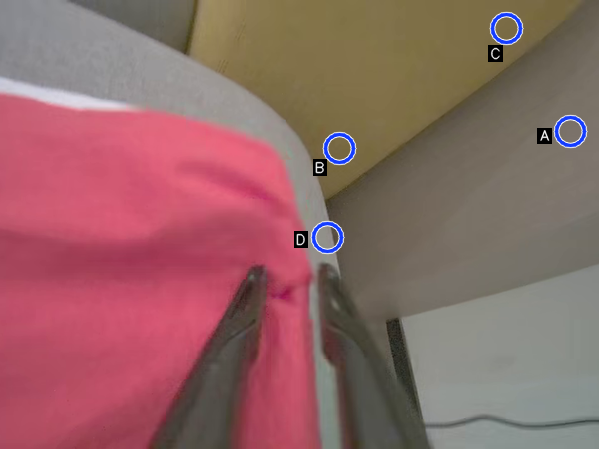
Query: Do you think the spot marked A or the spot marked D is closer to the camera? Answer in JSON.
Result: {"estimate": "spot marked D"}
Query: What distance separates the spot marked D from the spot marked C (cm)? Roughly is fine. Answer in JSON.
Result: {"estimate_cm": 26}
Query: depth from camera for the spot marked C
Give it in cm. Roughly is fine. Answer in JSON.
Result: {"estimate_cm": 31}
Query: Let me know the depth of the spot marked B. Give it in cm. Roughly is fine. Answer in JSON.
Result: {"estimate_cm": 42}
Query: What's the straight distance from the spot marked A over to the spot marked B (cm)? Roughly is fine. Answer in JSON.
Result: {"estimate_cm": 26}
